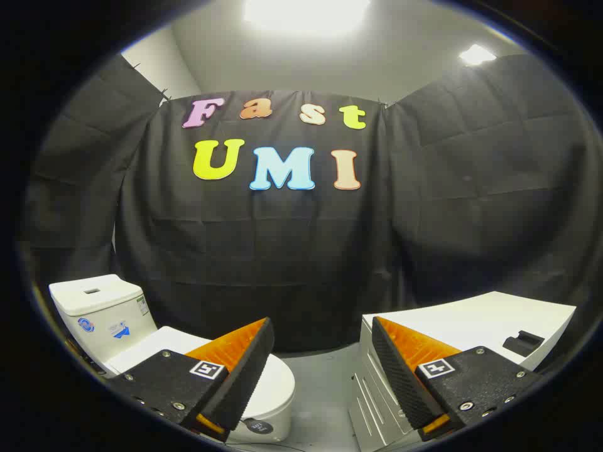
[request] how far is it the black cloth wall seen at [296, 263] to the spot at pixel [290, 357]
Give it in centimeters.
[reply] 68.3 centimeters
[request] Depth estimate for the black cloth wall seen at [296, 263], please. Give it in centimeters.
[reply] 108.8 centimeters
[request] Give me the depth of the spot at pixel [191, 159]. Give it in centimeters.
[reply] 108.0 centimeters
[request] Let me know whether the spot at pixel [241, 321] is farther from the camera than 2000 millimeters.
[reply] no
